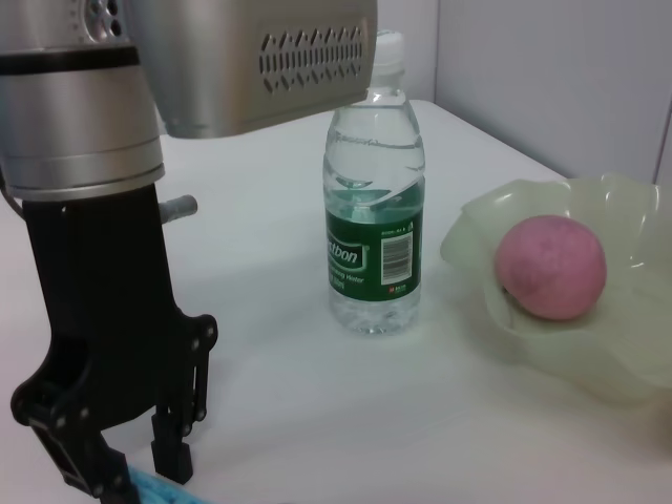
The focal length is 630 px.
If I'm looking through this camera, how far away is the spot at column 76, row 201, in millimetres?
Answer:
217 millimetres
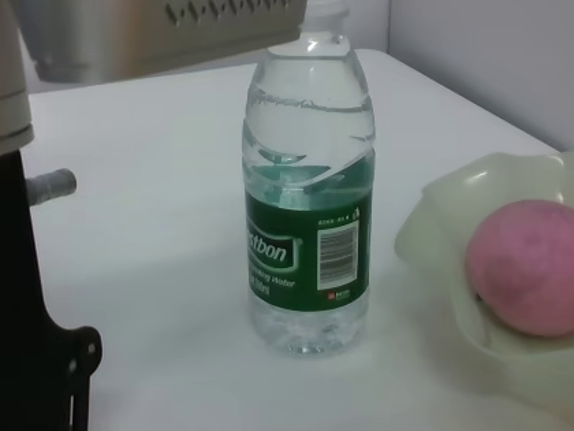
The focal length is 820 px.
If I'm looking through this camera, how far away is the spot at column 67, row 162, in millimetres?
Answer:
602 millimetres
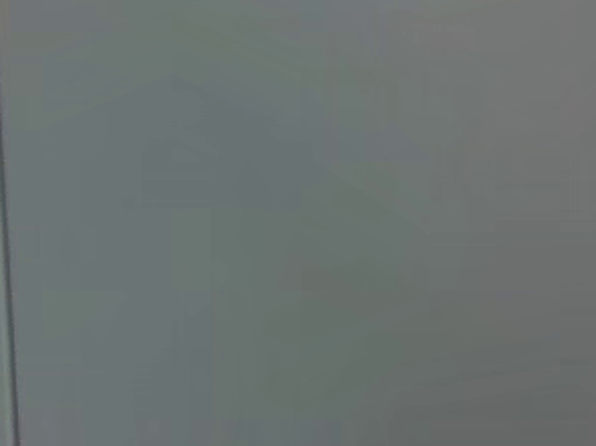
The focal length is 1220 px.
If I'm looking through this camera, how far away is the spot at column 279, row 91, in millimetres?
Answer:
358 millimetres
